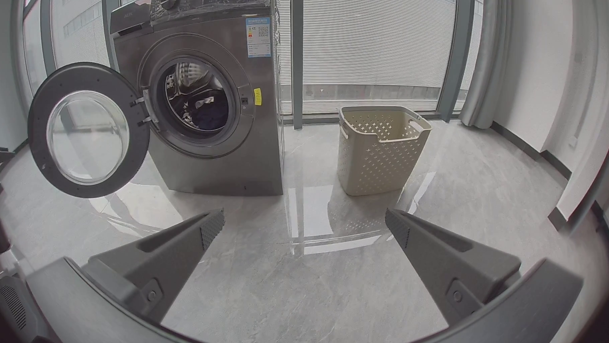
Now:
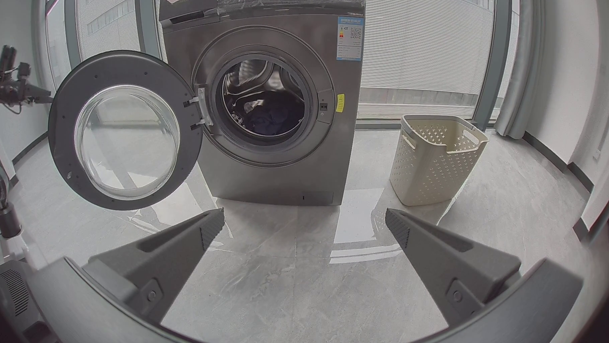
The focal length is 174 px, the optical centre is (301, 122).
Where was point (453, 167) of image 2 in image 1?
[392, 156]
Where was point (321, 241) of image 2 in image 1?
[260, 228]
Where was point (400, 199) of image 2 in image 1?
[344, 189]
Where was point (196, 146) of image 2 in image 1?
[144, 141]
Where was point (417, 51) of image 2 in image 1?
[372, 44]
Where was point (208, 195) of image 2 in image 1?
[167, 189]
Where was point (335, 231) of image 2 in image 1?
[275, 219]
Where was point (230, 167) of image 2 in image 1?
[177, 160]
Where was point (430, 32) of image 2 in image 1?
[385, 25]
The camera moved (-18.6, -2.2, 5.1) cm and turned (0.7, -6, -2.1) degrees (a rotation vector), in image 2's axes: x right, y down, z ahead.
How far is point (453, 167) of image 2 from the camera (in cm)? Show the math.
Same point in image 1: (392, 156)
Lens distortion: too large to triangulate
Depth ≈ 55.5 cm
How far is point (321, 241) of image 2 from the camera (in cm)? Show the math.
Same point in image 1: (260, 228)
Lens distortion: too large to triangulate
Depth ≈ 57.2 cm
